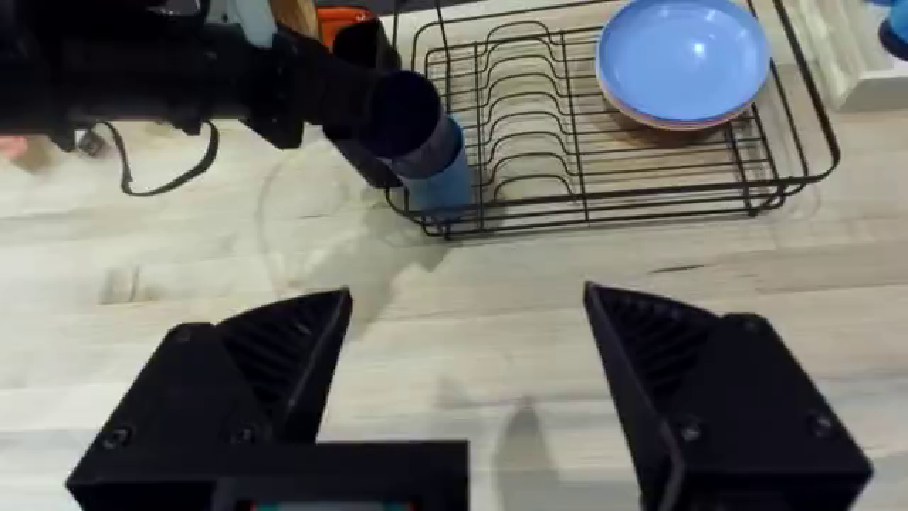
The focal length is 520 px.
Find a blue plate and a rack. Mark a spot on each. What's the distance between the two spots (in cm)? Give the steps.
Blue plate: pixel (683, 51), depth: about 58.1 cm
Rack: pixel (575, 169), depth: about 57.8 cm
Offset in the image plane: about 18.0 cm
Depth offset = 58.1 - 57.8 = 0.3 cm
Distance = sqrt(offset in the image plane^2 + depth offset^2) = sqrt(18.0^2 + 0.3^2) = 18.0 cm
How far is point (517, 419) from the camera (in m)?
0.48
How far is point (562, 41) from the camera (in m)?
0.65
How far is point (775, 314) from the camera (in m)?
0.48
